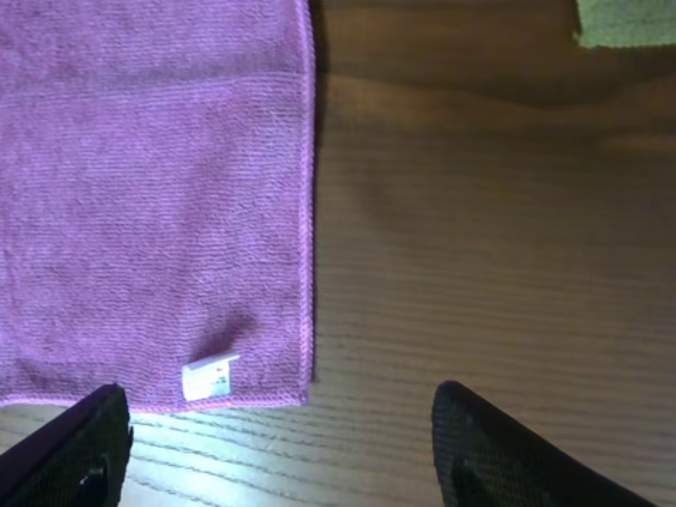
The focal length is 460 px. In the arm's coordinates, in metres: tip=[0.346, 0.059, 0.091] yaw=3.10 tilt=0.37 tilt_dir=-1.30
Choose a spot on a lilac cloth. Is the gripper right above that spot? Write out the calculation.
Lilac cloth: at (71, 135)
Spot straight below the gripper: (304, 317)
Offset right in the picture: about -0.101 m
Offset up in the picture: about 0.077 m
Picture right, in the arm's axes = (cos(yaw), sin(yaw)) = (cos(3.10), sin(3.10)) = (-0.999, 0.042)
Picture up, in the arm's axes = (-sin(yaw), cos(yaw)) = (-0.042, -0.999)
Move = offset right * picture right + offset up * picture up = -0.101 * (-0.999, 0.042) + 0.077 * (-0.042, -0.999) = (0.098, -0.081) m
Goal = tip + move = (0.346, 0.059) + (0.098, -0.081) = (0.444, -0.022) m
Length of the move = sqrt(0.098^2 + (-0.081)^2) = 0.127 m
Lined up (within 0.02 m)? 0.127 >= 0.02, so no
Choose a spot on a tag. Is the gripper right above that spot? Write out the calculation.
Tag: at (204, 373)
Spot straight below the gripper: (304, 317)
Offset right in the picture: about -0.043 m
Offset up in the picture: about -0.026 m
Picture right, in the arm's axes = (cos(yaw), sin(yaw)) = (cos(3.10), sin(3.10)) = (-0.999, 0.042)
Picture up, in the arm's axes = (-sin(yaw), cos(yaw)) = (-0.042, -0.999)
Move = offset right * picture right + offset up * picture up = -0.043 * (-0.999, 0.042) + (-0.026) * (-0.042, -0.999) = (0.044, 0.024) m
Goal = tip + move = (0.346, 0.059) + (0.044, 0.024) = (0.390, 0.083) m
Length of the move = sqrt(0.044^2 + 0.024^2) = 0.050 m
Lined up (within 0.02 m)? 0.050 >= 0.02, so no
